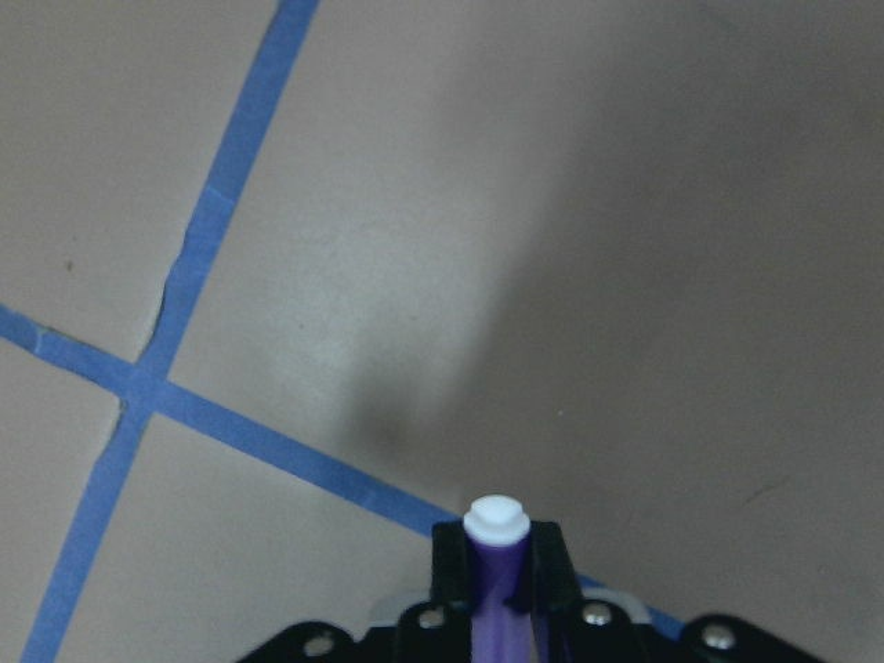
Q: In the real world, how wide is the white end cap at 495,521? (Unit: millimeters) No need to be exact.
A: 15 mm
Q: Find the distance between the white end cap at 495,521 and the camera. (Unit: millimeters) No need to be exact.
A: 144 mm
